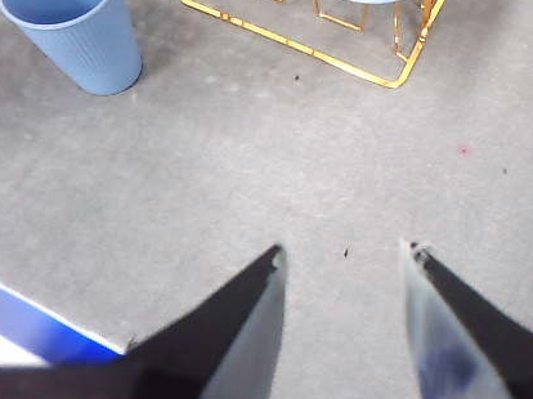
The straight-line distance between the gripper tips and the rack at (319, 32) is 16.6 inches.
